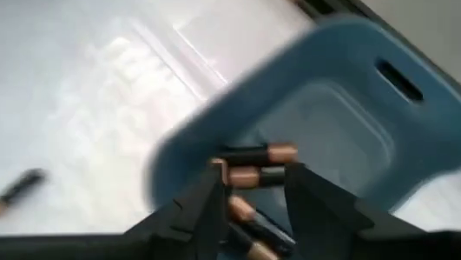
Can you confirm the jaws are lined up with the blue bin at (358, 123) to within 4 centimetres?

No

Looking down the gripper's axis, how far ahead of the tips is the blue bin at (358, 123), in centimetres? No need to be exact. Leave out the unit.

8

